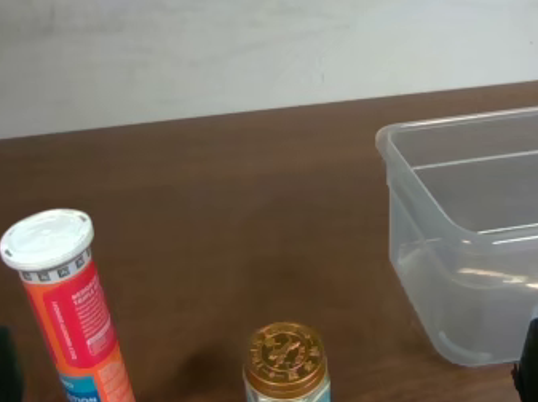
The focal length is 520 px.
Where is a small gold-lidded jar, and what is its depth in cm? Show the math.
Location: (284, 359)
Opposite edges: (247, 388), (328, 382)
Size in the image = √((328 - 247)² + (388 - 382)²) = 81 px
Real size ≈ 3.8 cm
Depth = focal length × real size / size in the image = 520 × 3.8 / 81 = 24.4 cm
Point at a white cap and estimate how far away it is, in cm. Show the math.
Location: (47, 238)
Opposite edges: (1, 255), (91, 224)
Size in the image = √((91 - 1)² + (255 - 224)²) = 95 px
Real size ≈ 3.4 cm
Depth = focal length × real size / size in the image = 520 × 3.4 / 95 = 18.6 cm
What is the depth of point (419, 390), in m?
0.283
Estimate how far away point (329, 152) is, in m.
0.531
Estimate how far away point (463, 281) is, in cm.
26.6
